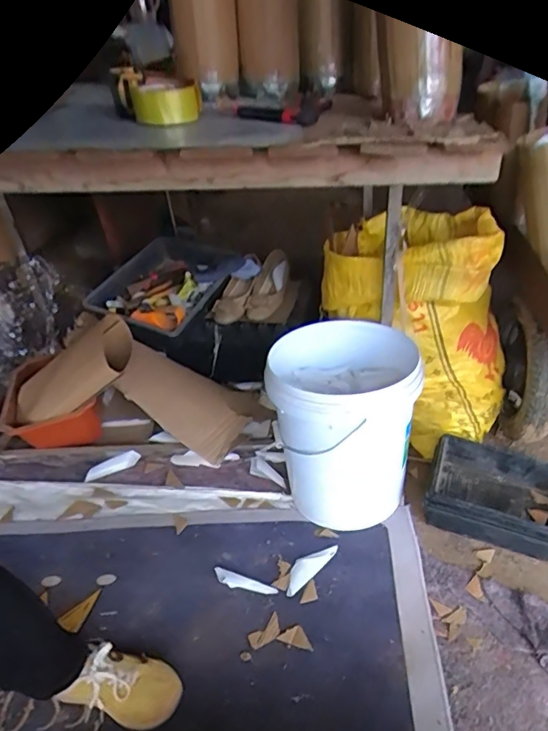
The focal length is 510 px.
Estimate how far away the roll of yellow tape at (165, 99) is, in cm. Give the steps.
Edge pixels: (131, 101), (202, 101)
Actual span ≈ 10.7 cm
Span in pixels = 202 - 131 = 71 px
Depth = focal length × actual span / span in pixels = 510 × 10.7 / 71 = 76.9 cm
